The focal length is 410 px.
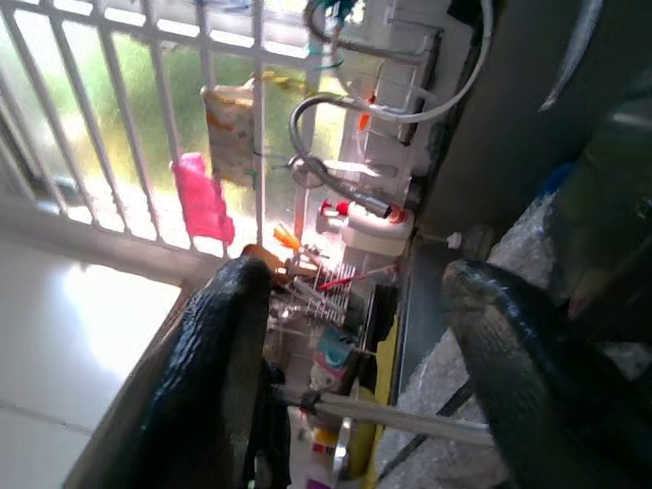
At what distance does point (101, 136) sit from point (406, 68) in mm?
769

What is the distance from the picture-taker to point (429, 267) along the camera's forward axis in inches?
29.32

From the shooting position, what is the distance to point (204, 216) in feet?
3.361

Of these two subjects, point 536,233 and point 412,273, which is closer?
point 536,233

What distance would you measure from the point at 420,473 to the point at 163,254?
41.47 inches

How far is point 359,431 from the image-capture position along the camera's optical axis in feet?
2.037

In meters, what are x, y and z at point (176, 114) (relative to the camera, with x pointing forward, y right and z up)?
(0.885, -0.323, 0.272)

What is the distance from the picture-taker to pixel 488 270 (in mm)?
86

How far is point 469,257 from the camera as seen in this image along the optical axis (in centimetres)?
72.9

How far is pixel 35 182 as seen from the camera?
1213 millimetres

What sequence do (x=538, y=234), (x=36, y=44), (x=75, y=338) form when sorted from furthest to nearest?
1. (x=75, y=338)
2. (x=36, y=44)
3. (x=538, y=234)

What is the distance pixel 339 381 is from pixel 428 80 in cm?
67.6

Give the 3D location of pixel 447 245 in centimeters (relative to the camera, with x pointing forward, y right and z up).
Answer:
(78.2, 23.5, -1.0)

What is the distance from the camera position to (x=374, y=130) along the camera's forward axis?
2.340 feet

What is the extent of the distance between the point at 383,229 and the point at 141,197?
69.7 centimetres

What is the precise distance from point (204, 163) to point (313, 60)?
1.309ft

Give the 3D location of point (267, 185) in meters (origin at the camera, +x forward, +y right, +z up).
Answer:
(0.935, -0.132, 0.123)

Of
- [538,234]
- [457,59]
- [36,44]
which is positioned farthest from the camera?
[36,44]

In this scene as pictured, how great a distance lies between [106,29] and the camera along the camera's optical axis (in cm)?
76.4

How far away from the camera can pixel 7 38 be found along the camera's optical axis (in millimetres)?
878

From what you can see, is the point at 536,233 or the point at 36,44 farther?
the point at 36,44

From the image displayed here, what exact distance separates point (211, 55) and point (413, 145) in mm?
400

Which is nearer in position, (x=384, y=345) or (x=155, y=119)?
(x=384, y=345)
